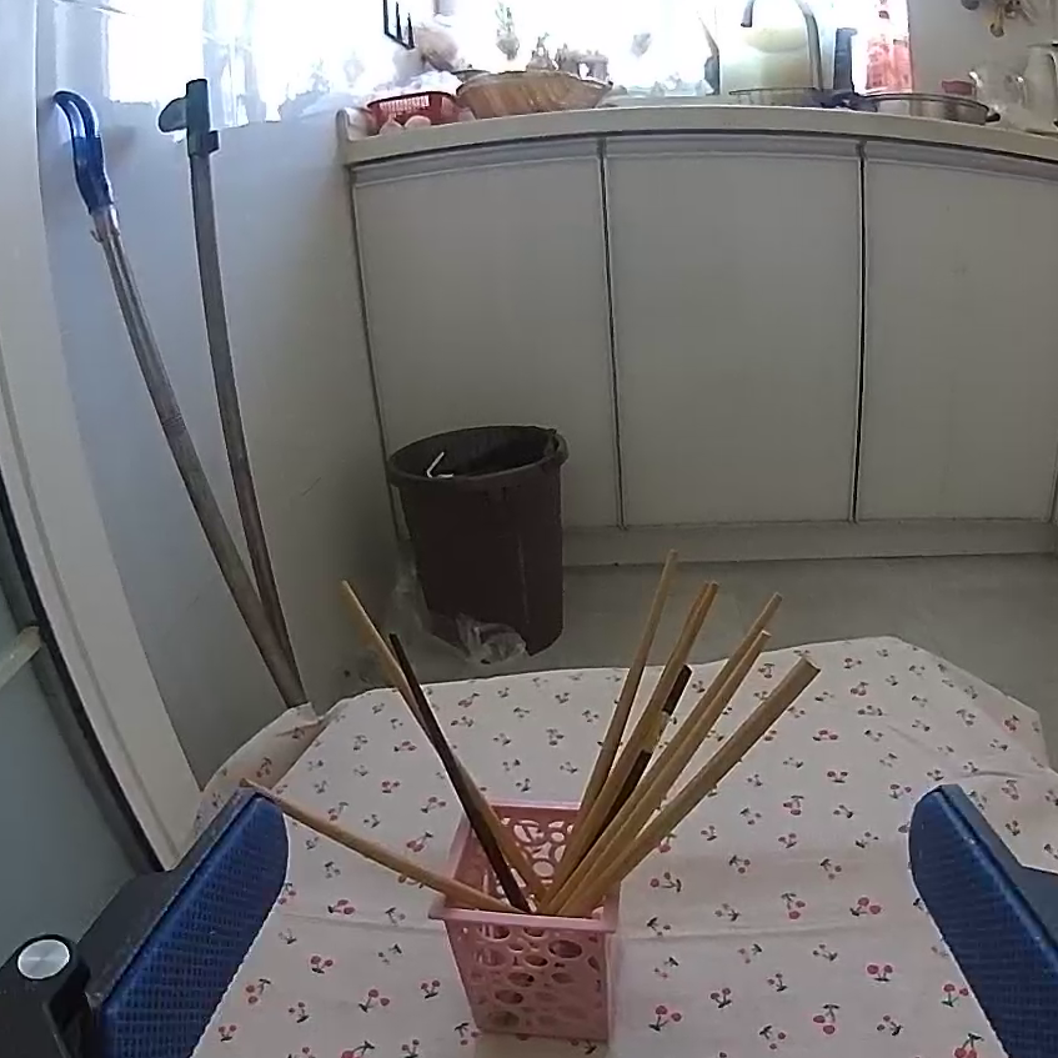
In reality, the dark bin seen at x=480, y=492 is 217 millimeters wide.
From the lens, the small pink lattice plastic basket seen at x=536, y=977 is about 308 millimeters away.
